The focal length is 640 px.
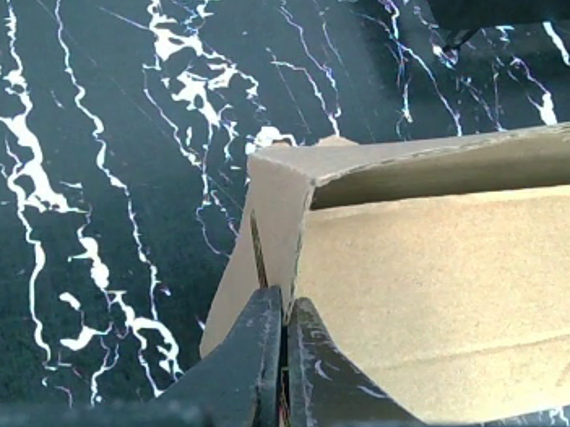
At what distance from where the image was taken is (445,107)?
0.403m

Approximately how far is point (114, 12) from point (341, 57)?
0.141 metres

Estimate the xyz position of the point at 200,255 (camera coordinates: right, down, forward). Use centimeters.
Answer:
(-4.5, 2.3, 34.0)

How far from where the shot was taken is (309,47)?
0.400 metres

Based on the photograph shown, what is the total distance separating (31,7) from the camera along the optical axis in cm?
37.5

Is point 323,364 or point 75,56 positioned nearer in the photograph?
point 323,364

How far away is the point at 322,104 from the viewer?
1.270 ft

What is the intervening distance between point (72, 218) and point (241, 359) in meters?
0.266

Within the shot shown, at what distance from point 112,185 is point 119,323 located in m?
0.076

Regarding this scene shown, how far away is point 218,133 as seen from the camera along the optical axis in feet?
1.205

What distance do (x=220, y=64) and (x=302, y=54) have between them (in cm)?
5.3

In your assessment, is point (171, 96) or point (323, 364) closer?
point (323, 364)

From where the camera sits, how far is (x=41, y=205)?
1.097 feet

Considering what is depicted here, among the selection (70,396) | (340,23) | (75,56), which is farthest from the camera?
(340,23)

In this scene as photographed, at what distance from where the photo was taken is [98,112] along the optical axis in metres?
0.359

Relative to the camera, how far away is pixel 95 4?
15.09 inches

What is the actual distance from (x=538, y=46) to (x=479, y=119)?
0.267ft

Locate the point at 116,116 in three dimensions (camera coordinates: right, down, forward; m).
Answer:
(-0.095, -0.055, 0.360)

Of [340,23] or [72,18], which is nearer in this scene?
[72,18]

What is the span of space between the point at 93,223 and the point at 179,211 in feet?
0.149

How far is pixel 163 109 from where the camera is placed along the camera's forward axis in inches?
14.43

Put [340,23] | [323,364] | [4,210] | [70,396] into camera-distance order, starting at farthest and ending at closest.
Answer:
1. [340,23]
2. [4,210]
3. [70,396]
4. [323,364]

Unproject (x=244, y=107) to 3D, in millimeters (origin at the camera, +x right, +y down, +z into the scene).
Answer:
(-24, -62, 377)
